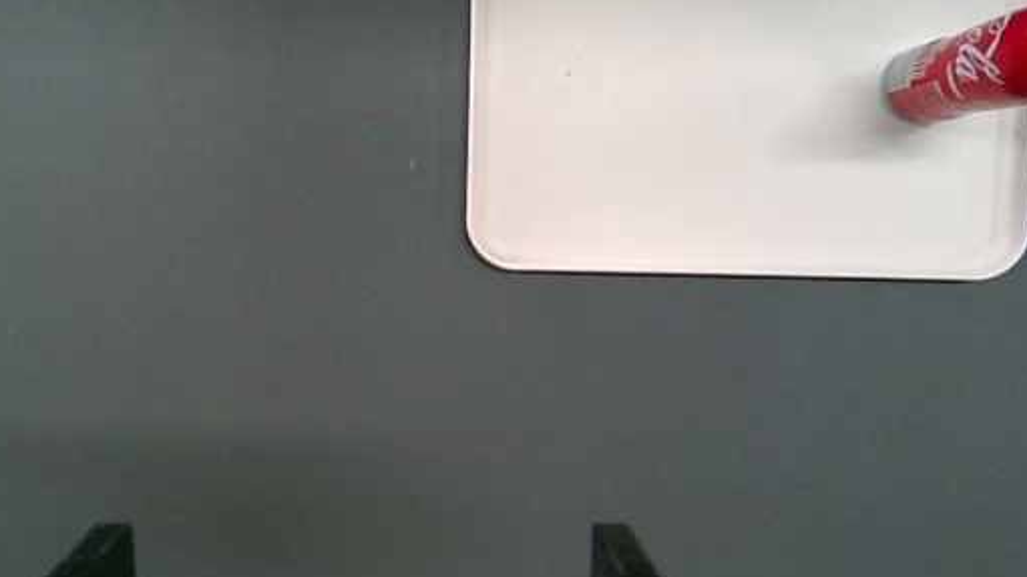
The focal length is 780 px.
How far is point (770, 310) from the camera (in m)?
0.536
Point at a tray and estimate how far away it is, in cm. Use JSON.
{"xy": [686, 37], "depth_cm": 52.7}
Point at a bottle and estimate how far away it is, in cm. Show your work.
Pixel: (981, 69)
Opposite edges: (955, 38), (980, 110)
Apparent size = √((980 - 955)² + (110 - 38)²) = 76 px
Real size ≈ 4.5 cm
Distance from the camera = focal length × real size / apparent size = 780 × 4.5 / 76 = 46.2 cm
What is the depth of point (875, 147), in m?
0.525
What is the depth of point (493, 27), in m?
0.534
